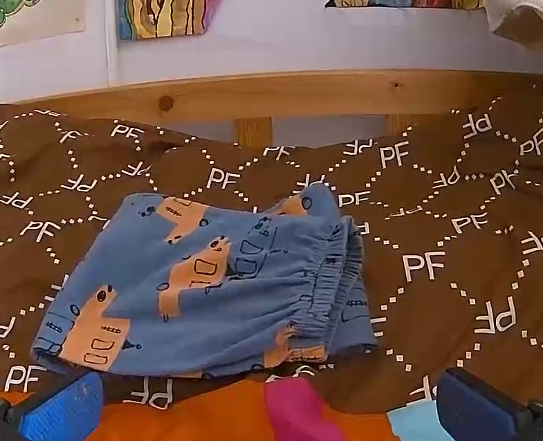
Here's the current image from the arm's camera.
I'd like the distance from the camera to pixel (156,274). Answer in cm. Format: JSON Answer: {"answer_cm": 37}
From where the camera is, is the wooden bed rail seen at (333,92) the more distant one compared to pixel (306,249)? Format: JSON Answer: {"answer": true}
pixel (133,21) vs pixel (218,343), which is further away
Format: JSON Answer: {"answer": "pixel (133,21)"}
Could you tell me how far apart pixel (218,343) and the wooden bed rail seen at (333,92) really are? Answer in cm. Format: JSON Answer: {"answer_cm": 39}
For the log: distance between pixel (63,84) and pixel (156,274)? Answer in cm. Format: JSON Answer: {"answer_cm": 47}
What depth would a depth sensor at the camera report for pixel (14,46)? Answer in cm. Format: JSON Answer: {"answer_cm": 69}
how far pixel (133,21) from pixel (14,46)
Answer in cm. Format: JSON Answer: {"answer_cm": 20}
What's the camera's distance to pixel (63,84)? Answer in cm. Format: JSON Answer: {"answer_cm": 71}
